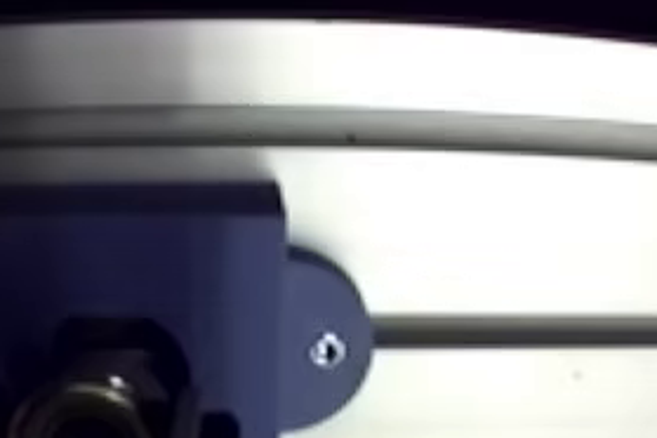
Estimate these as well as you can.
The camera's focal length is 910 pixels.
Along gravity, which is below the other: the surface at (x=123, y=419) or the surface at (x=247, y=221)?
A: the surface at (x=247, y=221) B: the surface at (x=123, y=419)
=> A
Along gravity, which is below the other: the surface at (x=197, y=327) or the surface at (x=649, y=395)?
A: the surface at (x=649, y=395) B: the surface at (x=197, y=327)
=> A
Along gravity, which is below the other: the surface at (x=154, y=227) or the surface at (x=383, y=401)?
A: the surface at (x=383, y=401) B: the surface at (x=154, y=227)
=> A
